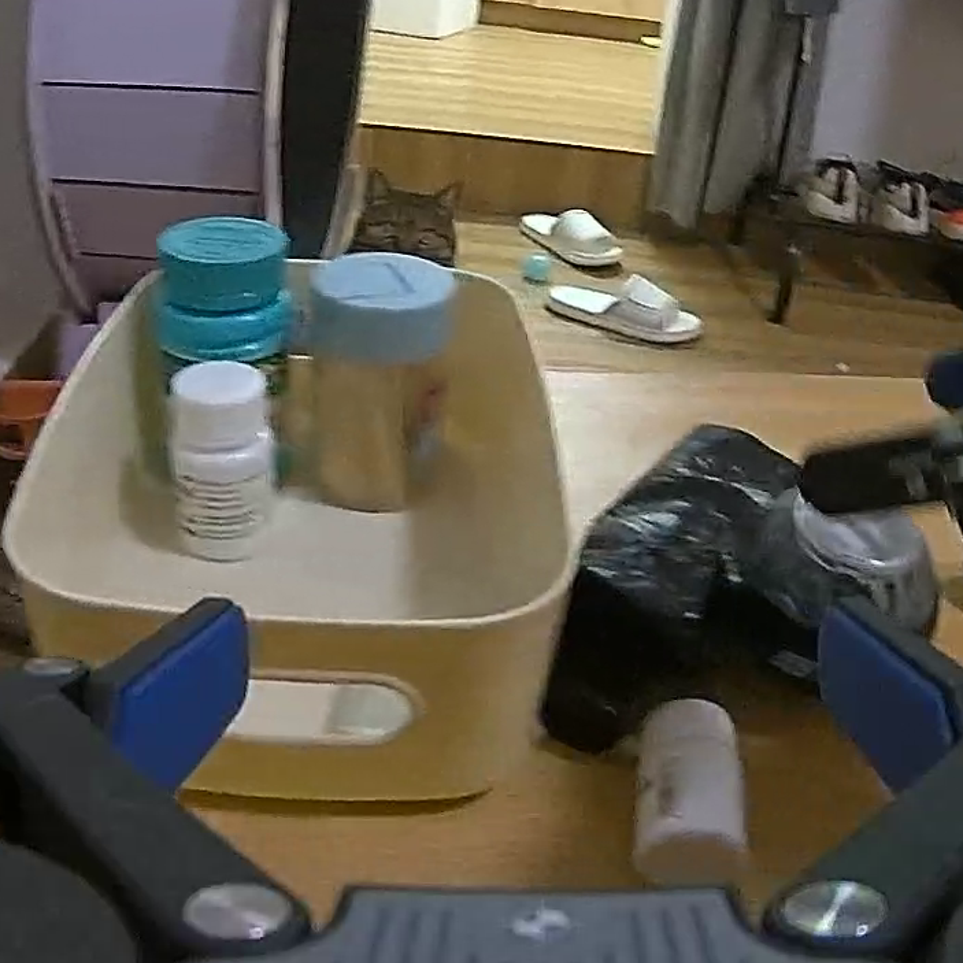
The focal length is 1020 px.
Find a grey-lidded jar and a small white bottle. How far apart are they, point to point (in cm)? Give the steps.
Grey-lidded jar: pixel (874, 549), depth ≈ 28.3 cm
Small white bottle: pixel (219, 460), depth ≈ 30.6 cm
Gap in the image plane ≈ 19.8 cm
Depth gap = 30.6 − 28.3 = 2.3 cm
Distance = √(gap in the image plane² + depth gap²) = √(19.8² + 2.3²) = 19.9 cm
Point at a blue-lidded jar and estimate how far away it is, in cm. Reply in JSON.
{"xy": [381, 385], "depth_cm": 33.6}
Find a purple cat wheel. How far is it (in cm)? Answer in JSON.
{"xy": [196, 2], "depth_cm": 94.4}
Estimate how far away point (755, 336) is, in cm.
179.3
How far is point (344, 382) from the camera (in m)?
0.336
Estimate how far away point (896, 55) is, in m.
2.014
